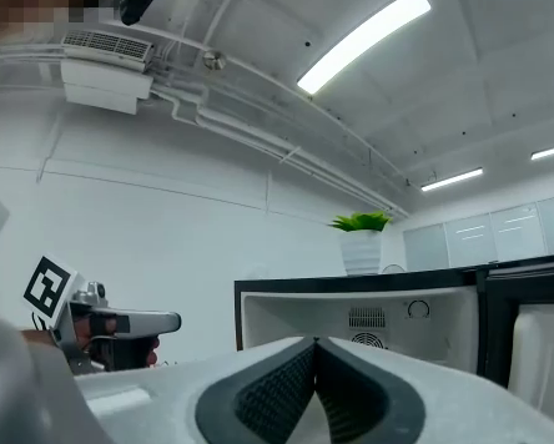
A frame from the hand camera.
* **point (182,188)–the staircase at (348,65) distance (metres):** no staircase visible
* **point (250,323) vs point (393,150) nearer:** point (250,323)
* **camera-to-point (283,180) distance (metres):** 2.87
